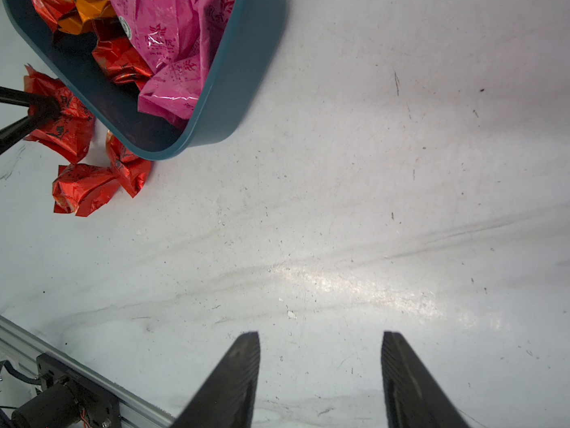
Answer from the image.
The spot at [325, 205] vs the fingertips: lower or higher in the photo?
In the photo, the spot at [325, 205] appears higher than the fingertips.

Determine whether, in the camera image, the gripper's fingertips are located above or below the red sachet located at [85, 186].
In the camera image, the gripper's fingertips are below the red sachet located at [85, 186].

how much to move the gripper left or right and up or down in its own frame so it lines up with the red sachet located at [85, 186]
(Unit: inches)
The alignment correction needed for the red sachet located at [85, 186] in the gripper frame is 9.4 in left and 1.1 in down.

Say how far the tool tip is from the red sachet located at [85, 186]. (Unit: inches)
The gap between the jaw tips and the red sachet located at [85, 186] is about 11.8 in.

